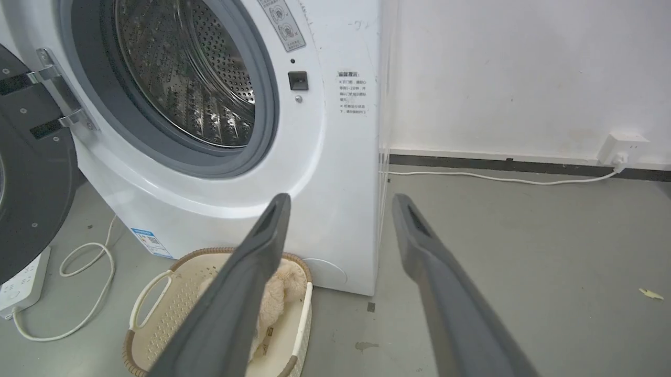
Operator: What's the z-distance of the basket seen at x=173, y=304 from the camera in mm? Answer in JSON.
Robot: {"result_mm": 505}
Operator: Checking: how far is the basket seen at x=173, y=304 from the point at x=500, y=168 in mm? Answer in JSON.
Robot: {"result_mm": 992}
Operator: Report the point-to-point distance between the point at x=269, y=22 and the point at x=494, y=211. Use mm. Answer in JSON.
Robot: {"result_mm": 759}
Operator: is the point at x=87, y=123 more distant from the lens than the point at x=559, y=106
Answer in JSON.
Robot: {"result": false}
Operator: need distance the point at x=87, y=123 to the point at x=249, y=181
Use mm. Answer in JSON.
Robot: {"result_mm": 308}
